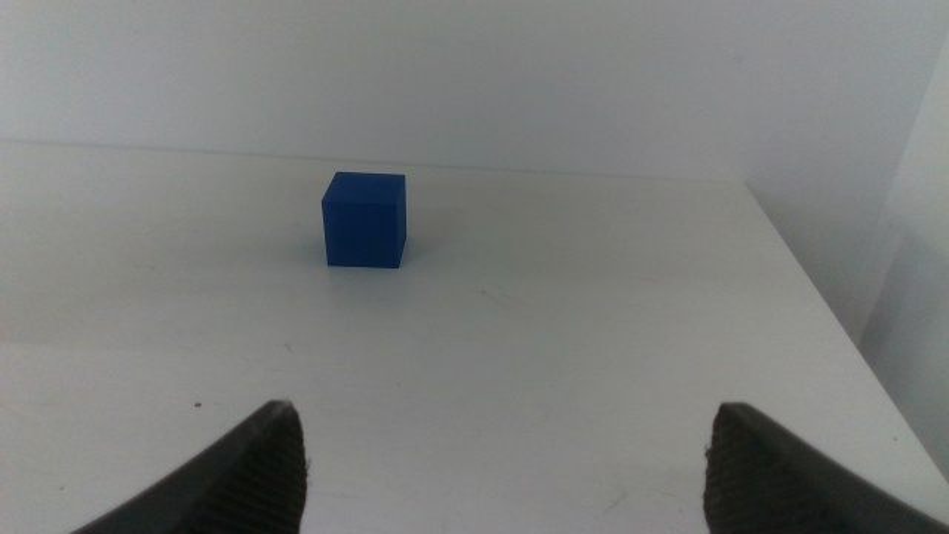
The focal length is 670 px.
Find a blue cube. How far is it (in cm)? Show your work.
Pixel: (364, 199)
Endpoints: (364, 174), (364, 266)
Span in the image = 266 − 174 = 92 px
Physical span ≈ 6.7 cm
Depth = focal length × physical span ÷ span in the image = 670 × 6.7 ÷ 92 = 48.8 cm
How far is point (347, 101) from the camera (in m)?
0.628
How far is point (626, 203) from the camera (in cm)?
58.7
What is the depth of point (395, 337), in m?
0.403
